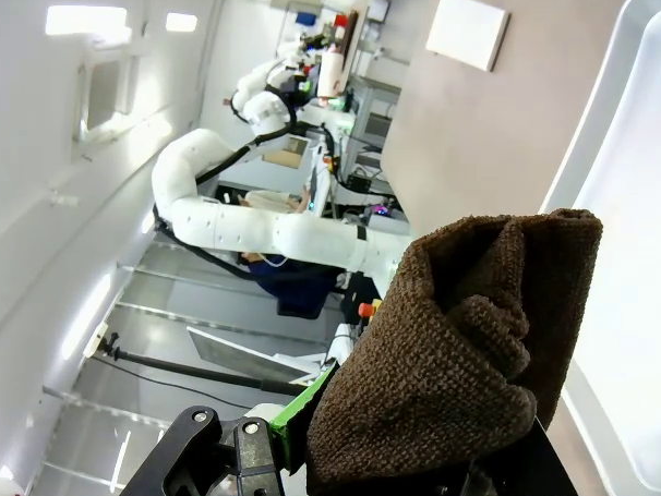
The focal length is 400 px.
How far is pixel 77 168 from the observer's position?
95.32 inches

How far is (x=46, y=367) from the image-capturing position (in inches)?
92.83

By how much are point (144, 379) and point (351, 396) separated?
350.1cm

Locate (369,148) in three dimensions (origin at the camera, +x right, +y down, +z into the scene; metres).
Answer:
(0.236, -0.605, 2.377)

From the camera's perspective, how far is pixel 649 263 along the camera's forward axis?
0.24 metres

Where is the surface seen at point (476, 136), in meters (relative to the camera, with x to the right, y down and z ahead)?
(0.225, -0.173, 0.576)

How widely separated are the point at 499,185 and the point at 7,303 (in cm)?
251.4

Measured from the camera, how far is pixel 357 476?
0.268ft

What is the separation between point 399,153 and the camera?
93.0cm

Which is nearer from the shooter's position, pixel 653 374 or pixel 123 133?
pixel 653 374

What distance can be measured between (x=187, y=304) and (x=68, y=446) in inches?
77.54

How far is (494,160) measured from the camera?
0.51 metres

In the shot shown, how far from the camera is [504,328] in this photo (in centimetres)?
7.5

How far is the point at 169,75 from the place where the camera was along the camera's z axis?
3860 mm

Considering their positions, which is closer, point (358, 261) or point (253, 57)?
point (358, 261)

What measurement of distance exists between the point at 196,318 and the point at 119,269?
0.97 metres

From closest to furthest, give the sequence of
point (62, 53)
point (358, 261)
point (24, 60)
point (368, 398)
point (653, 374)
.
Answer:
point (368, 398) → point (653, 374) → point (358, 261) → point (24, 60) → point (62, 53)

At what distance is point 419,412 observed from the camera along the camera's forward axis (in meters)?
0.08

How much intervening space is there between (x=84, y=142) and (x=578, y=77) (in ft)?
9.70

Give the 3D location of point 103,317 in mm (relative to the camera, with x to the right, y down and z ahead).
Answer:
(-2205, 665, 3399)

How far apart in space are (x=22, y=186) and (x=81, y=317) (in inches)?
61.21

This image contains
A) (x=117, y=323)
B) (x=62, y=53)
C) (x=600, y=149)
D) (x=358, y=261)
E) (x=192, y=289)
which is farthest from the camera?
(x=192, y=289)

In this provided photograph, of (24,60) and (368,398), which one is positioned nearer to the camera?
(368,398)
